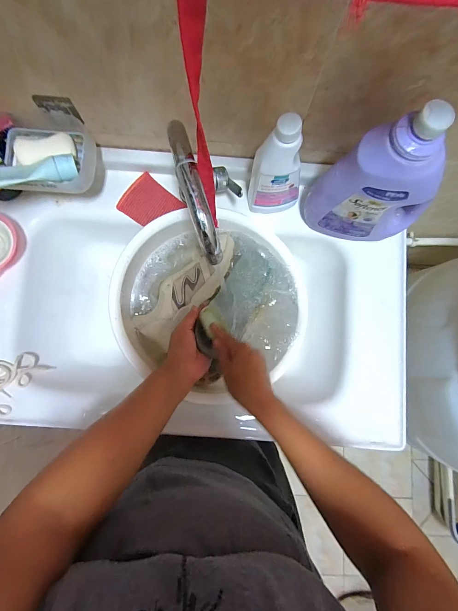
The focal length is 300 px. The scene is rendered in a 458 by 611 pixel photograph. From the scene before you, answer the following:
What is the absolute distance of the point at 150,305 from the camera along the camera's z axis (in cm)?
56.4

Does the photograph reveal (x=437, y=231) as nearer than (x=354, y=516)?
No

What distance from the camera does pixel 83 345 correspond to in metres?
0.653

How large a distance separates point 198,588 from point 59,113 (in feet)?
2.010

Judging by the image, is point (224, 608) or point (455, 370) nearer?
point (224, 608)

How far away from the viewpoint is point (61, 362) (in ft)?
2.025

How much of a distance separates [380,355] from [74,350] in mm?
608

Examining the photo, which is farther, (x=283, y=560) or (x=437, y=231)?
(x=437, y=231)

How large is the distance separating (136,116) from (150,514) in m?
0.546

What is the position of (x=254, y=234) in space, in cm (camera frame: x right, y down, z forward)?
(4.9, -13.9, 59.5)

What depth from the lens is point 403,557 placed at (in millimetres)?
310

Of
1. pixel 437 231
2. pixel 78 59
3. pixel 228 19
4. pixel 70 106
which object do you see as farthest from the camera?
pixel 437 231

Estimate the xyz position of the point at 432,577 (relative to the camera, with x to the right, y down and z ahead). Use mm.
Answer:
(197, 263, 295)

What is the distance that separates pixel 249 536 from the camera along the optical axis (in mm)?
315

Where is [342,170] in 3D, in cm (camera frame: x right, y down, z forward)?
(16.0, -19.1, 43.0)

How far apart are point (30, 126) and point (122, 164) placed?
147 mm

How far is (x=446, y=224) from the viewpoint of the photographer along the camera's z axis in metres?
0.782

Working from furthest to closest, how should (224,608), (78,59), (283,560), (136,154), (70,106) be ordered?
(136,154)
(70,106)
(78,59)
(283,560)
(224,608)

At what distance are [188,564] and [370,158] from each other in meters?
0.461

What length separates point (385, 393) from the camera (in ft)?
1.796

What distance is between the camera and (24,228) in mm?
567

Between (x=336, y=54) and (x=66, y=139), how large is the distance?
0.407 metres

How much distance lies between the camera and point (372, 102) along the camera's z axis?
0.414 metres
